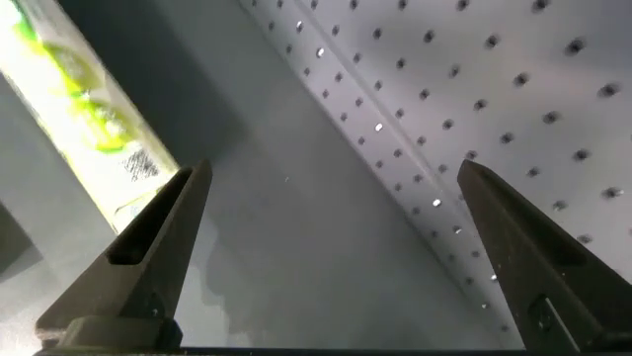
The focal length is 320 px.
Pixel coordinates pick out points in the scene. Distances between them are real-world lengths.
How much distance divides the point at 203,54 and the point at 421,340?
30.0 cm

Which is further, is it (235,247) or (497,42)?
(235,247)

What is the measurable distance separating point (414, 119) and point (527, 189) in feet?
0.28

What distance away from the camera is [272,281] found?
234 mm

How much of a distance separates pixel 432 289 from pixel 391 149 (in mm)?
127

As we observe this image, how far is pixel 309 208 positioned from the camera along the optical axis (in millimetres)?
267

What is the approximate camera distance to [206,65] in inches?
10.70

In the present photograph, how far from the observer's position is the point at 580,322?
66 mm

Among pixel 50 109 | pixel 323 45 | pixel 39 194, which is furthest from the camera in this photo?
pixel 323 45

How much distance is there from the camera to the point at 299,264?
9.75 inches

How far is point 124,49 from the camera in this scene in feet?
0.81

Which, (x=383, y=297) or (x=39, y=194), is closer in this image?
(x=39, y=194)

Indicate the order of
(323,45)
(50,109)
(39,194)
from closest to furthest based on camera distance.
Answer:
(50,109)
(39,194)
(323,45)

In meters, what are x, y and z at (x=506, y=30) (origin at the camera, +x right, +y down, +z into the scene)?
(0.098, -0.077, 0.167)

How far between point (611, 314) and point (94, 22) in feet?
1.07

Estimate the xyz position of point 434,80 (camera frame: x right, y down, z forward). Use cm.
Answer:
(7.6, -6.3, 20.8)

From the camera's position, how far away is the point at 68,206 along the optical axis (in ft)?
0.62

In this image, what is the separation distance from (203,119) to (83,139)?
113mm

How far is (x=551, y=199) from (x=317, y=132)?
17.7cm

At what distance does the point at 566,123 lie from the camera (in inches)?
6.75

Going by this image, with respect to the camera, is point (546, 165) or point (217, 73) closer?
point (546, 165)

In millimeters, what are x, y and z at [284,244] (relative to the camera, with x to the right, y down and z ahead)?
(-24, 51, 248)

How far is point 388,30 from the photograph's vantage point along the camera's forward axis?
8.30 inches
